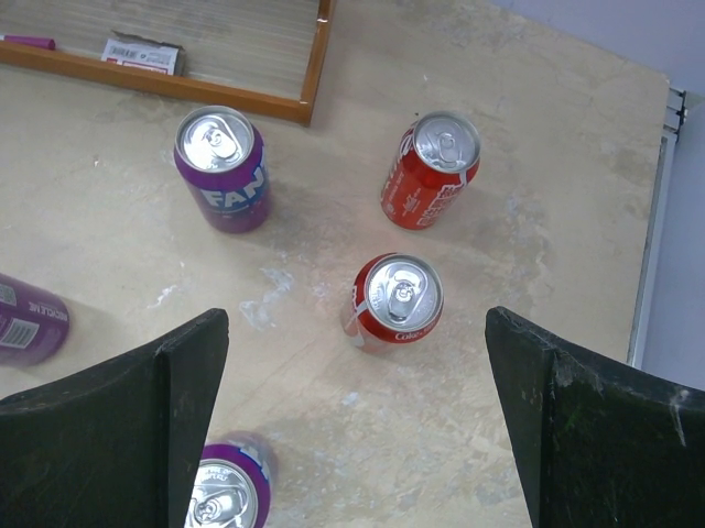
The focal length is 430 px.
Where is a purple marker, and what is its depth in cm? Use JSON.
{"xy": [30, 41], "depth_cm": 41.6}
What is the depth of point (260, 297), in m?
0.393
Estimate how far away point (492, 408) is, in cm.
39.4
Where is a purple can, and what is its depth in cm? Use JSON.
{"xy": [218, 151], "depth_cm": 30.2}
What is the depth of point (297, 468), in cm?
36.0
